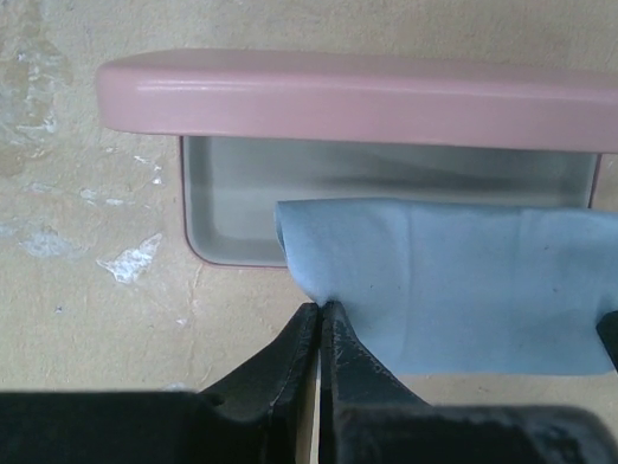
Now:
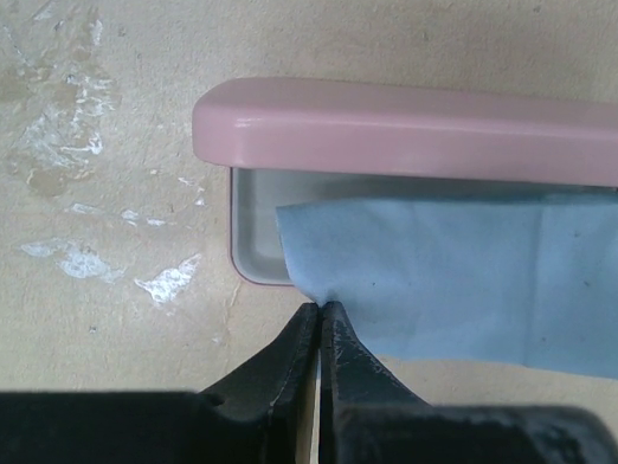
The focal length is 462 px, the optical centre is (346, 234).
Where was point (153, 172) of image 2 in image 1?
[109, 150]
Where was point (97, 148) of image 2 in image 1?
[52, 126]
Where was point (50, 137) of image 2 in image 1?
[5, 116]
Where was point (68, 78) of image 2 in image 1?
[19, 55]
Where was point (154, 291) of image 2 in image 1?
[116, 272]
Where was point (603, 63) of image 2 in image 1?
[580, 27]
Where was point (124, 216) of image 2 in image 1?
[83, 195]
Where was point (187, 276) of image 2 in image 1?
[148, 256]
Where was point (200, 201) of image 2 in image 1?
[157, 180]
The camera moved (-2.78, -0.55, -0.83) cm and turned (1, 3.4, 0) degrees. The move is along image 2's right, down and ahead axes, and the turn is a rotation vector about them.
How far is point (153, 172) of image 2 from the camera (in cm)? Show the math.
In image 1: (109, 150)
Lens distortion: small
Corrected for the turn = (109, 150) rotated by (-1, -3.4, 0) degrees = (74, 156)
Disparity in x = 74 − 153 = -79 px
Pixels from centre = 74 − 346 = -272 px
Depth = (focal length × move right − pixels from centre × move ahead) ÷ disparity = (462 × (-2.78) − (-272) × (-0.83)) ÷ (-79) = (-1284.36 − 225.76) ÷ (-79) = -1510.12 ÷ (-79) = 19.1 cm
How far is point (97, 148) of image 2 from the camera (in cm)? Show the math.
In image 1: (52, 126)
Lens distortion: small
Corrected for the turn = (52, 126) rotated by (-1, -3.4, 0) degrees = (13, 130)
Disparity in x = 13 − 97 = -84 px
Pixels from centre = 13 − 346 = -333 px
Depth = (focal length × move right − pixels from centre × move ahead) ÷ disparity = (462 × (-2.78) − (-333) × (-0.83)) ÷ (-84) = (-1284.36 − 276.39) ÷ (-84) = -1560.75 ÷ (-84) = 18.6 cm
